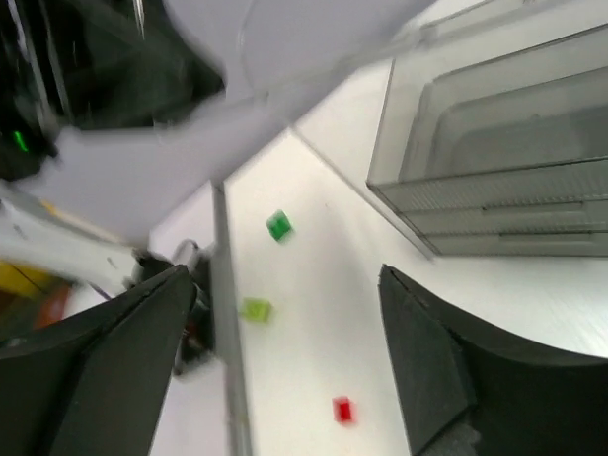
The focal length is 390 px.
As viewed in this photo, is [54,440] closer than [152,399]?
Yes

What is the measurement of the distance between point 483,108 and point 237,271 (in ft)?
1.475

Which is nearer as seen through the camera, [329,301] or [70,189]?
[329,301]

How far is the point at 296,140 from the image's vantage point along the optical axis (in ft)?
2.455

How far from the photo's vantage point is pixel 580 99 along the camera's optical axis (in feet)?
1.318

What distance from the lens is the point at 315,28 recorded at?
693 mm

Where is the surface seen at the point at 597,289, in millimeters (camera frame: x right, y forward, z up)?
(259, 338, -54)

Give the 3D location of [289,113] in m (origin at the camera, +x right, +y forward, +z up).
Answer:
(-0.030, 0.803, 0.238)

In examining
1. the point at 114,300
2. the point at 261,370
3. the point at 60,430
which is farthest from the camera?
the point at 261,370

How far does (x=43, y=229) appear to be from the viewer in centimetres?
51.4

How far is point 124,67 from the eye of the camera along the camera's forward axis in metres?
0.188

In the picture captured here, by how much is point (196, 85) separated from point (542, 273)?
355 millimetres

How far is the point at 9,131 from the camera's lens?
29.1 centimetres

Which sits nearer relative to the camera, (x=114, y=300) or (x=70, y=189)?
(x=114, y=300)

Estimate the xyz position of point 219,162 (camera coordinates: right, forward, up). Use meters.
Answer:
(-0.187, 0.857, 0.145)

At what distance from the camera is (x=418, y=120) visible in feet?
1.413

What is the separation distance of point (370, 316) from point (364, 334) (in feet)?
0.074

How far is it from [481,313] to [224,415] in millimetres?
369

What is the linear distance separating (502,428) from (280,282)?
1.759 feet

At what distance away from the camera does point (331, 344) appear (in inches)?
19.04

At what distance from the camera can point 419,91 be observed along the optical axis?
427 mm

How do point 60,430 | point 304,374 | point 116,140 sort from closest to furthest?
point 60,430 → point 304,374 → point 116,140

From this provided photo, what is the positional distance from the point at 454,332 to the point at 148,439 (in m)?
0.089
